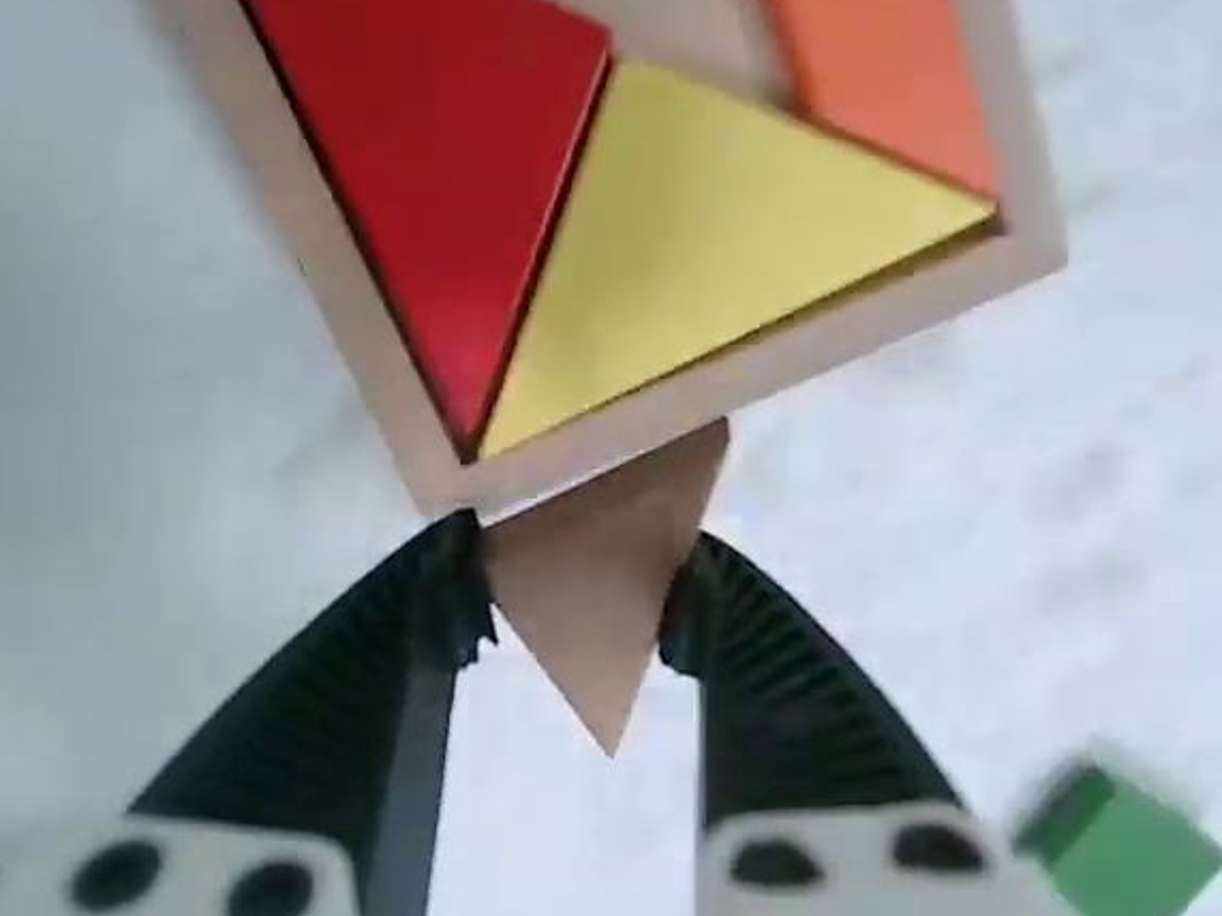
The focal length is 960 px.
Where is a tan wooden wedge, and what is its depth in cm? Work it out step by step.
Pixel: (604, 640)
Edges: (498, 524), (669, 588)
Size in pixels = √((669 - 498)² + (588 - 524)²) = 183 px
True size ≈ 2.5 cm
Depth = focal length × true size / size in pixels = 960 × 2.5 / 183 = 13.1 cm
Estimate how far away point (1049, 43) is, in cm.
16.3
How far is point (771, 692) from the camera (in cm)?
9.7
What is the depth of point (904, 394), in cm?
17.8
